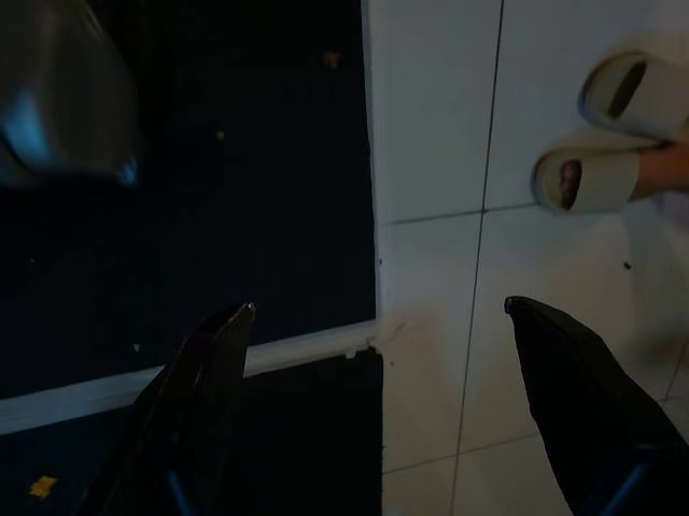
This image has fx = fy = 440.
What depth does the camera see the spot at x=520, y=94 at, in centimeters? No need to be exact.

Its depth is about 72 centimeters.

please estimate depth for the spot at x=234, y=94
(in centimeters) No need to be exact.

Maybe 61 centimeters.

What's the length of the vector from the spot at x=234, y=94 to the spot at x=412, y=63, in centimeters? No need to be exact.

Straight line: 27 centimeters.

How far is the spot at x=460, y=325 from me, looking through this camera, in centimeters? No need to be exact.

89 centimeters.

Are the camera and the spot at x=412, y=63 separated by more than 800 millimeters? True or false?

False

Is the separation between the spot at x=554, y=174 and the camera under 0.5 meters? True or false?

False

